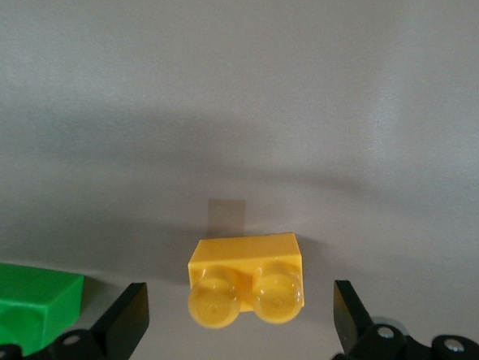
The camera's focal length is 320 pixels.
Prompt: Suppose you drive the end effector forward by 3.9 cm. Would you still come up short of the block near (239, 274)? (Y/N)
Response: N

